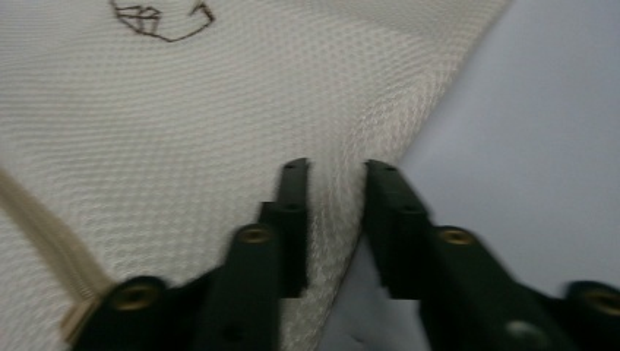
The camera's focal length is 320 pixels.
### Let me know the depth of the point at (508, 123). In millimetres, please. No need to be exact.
Roughly 132 mm.

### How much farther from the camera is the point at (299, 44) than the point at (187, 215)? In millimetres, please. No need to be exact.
Roughly 48 mm.

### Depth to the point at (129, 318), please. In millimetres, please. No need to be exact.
Roughly 52 mm.

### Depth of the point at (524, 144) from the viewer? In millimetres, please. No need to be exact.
Roughly 127 mm.

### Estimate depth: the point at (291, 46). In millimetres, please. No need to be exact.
Roughly 146 mm.

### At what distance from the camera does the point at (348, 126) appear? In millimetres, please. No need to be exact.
Roughly 114 mm.

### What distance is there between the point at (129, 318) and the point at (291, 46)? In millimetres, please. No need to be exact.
Roughly 127 mm.

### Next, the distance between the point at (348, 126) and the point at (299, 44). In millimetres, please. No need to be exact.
Roughly 56 mm.

